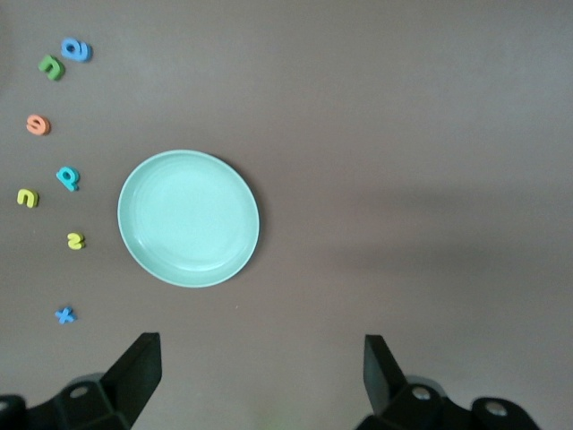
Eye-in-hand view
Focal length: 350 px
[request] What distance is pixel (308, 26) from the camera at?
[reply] 17.0 inches.
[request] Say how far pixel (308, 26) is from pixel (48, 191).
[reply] 17.0 inches.
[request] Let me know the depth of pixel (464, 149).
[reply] 18.3 inches.
